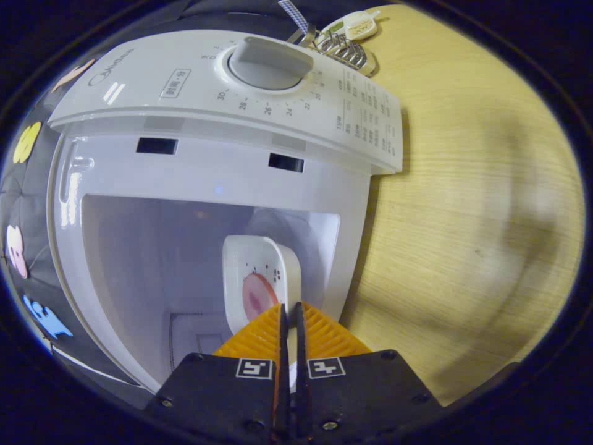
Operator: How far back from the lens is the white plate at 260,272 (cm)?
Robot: 18.4 centimeters
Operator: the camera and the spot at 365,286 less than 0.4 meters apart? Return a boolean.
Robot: true
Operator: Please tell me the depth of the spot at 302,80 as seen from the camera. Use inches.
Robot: 3.1 inches
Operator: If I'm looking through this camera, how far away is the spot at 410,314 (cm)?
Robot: 13.0 centimeters
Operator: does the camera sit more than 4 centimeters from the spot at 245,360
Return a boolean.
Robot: true
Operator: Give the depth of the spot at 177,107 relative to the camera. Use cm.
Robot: 5.9 centimeters
